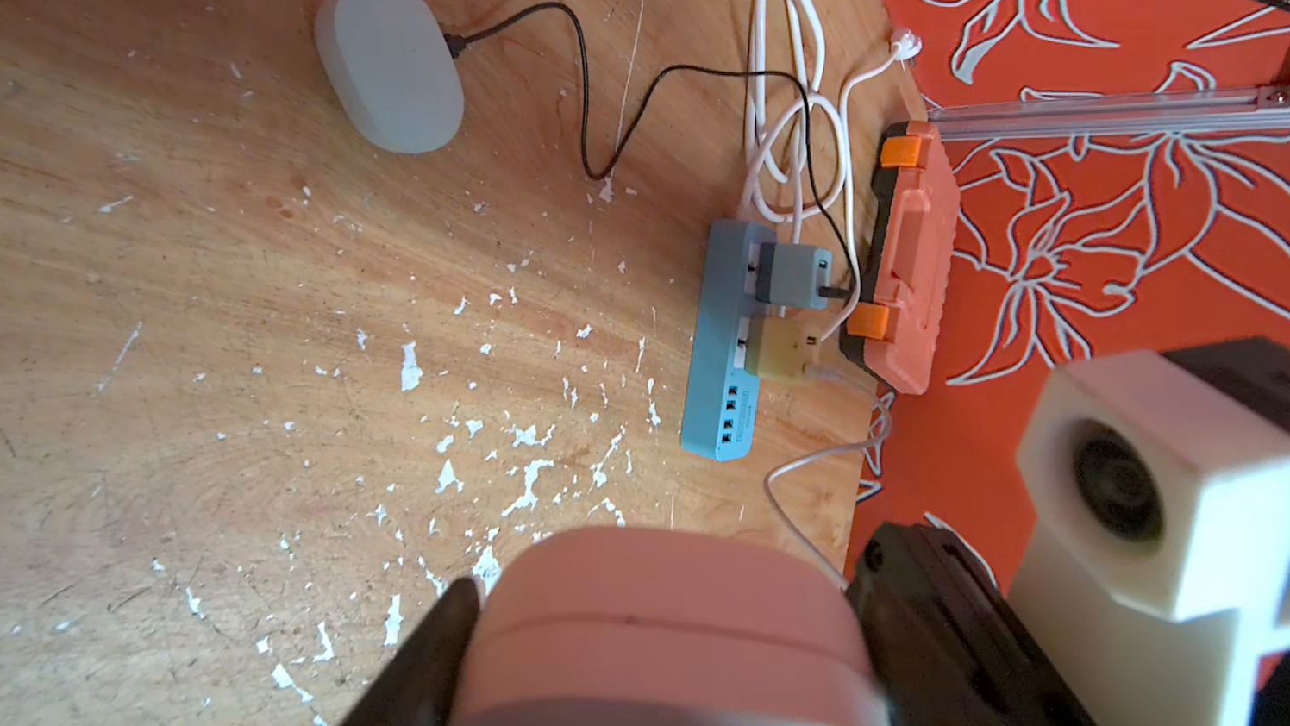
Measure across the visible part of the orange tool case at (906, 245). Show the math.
True size: about 27.3 cm
Opposite edges: (880, 381), (930, 125)
Size in the image = sqrt((930 - 880)^2 + (381 - 125)^2) = 261 px
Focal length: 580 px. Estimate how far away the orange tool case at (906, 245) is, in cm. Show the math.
Depth = focal length * true size / size in the image = 580 * 27.3 / 261 = 60.7 cm
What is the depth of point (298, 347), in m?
0.216
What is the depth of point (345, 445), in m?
0.232
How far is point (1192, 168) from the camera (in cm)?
70.8
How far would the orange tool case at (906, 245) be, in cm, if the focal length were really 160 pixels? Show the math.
Depth = focal length * true size / size in the image = 160 * 27.3 / 261 = 16.7 cm
